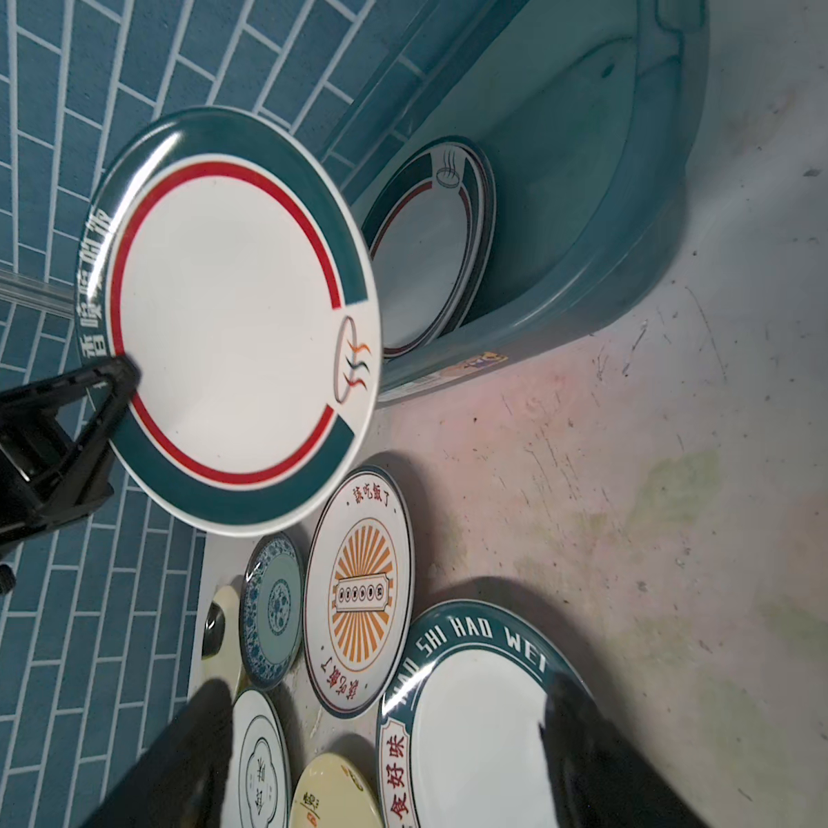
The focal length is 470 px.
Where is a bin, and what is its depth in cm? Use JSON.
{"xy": [568, 81], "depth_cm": 31.3}
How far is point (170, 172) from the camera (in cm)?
21.6
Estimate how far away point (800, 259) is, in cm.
19.5
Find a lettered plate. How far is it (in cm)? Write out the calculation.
Position in the image: (227, 288)
Edge pixels: (156, 123), (302, 517)
Size in pixels = sqrt((302 - 156)**2 + (517 - 123)**2) = 420 px
Actual size ~ 18.0 cm
Depth = focal length * actual size / size in pixels = 470 * 18.0 / 420 = 20.1 cm
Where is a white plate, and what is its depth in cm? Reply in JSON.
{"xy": [361, 562], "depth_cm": 40.2}
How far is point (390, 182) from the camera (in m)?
0.427
